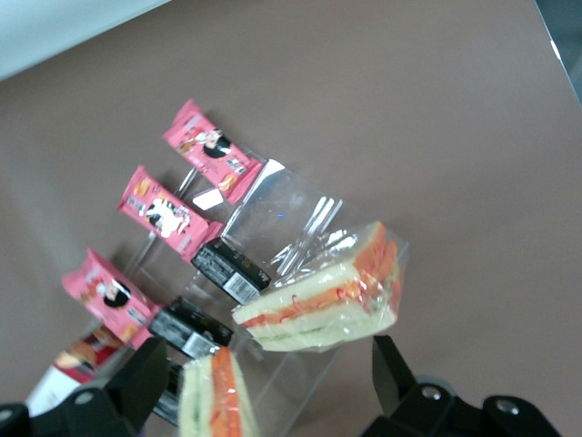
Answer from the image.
[request] Give the depth of point (447, 352) relative to the camera.
A: 221 mm
B: 104 mm
C: 468 mm
[reply] C
[request] How far is point (65, 171) to point (379, 132)?
A: 1150 mm
B: 421 mm
C: 696 mm
[reply] B
[request] distance from camera to point (443, 48)?
A: 465 mm
B: 216 mm
C: 317 mm
D: 683 mm
[reply] A
